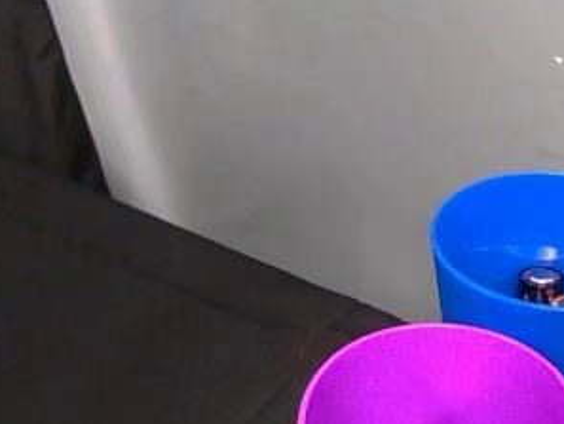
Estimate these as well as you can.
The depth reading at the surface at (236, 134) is 0.908 m.
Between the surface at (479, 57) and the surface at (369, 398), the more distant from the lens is the surface at (479, 57).
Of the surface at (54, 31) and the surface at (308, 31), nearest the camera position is the surface at (308, 31).
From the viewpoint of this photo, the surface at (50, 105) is 0.907 m away.
